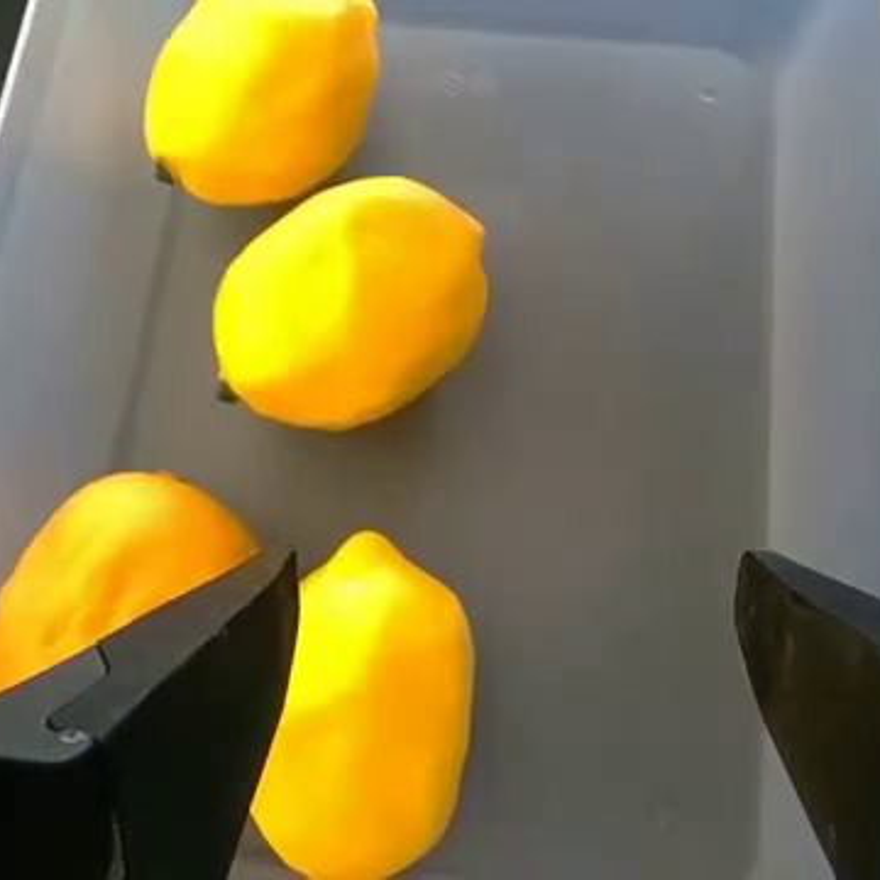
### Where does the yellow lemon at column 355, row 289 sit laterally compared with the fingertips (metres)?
Left by 0.031 metres

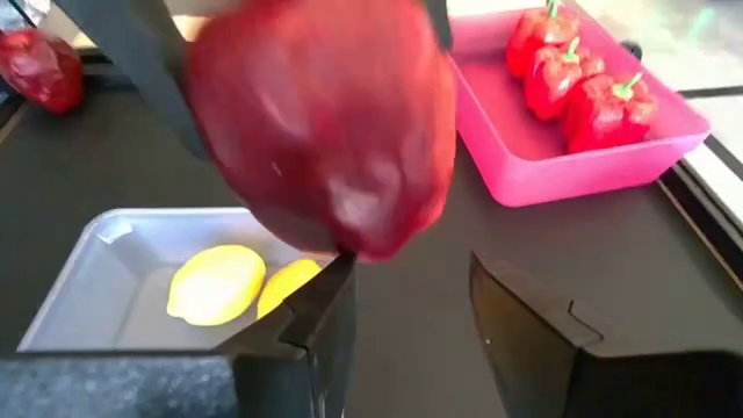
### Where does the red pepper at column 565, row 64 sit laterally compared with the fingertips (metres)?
Right by 0.182 metres

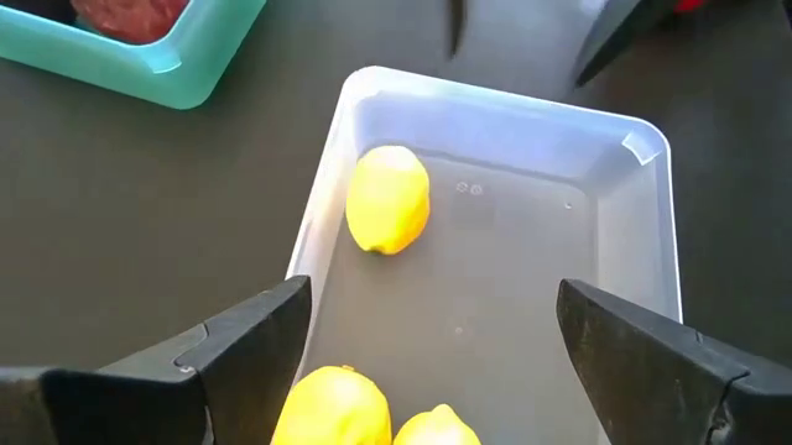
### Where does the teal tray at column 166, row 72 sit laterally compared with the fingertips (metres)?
Left by 0.152 metres

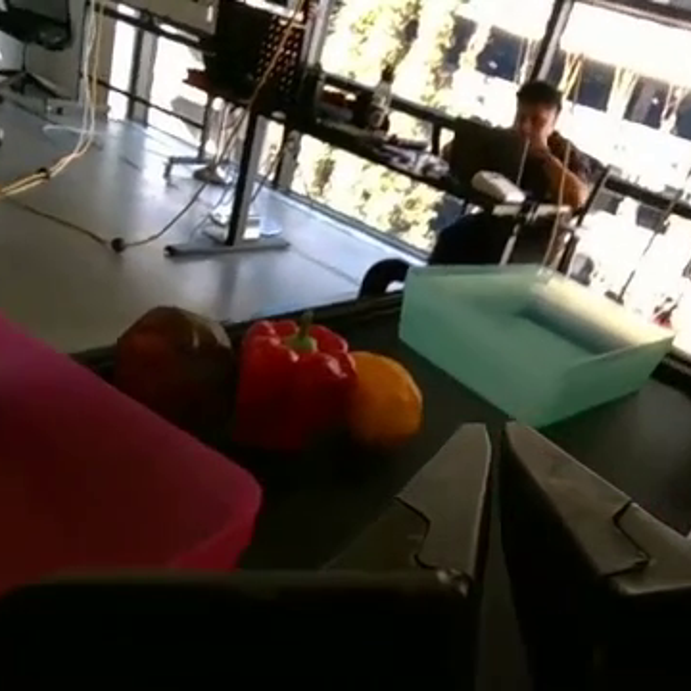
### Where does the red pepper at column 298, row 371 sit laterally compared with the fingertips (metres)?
Left by 0.083 metres

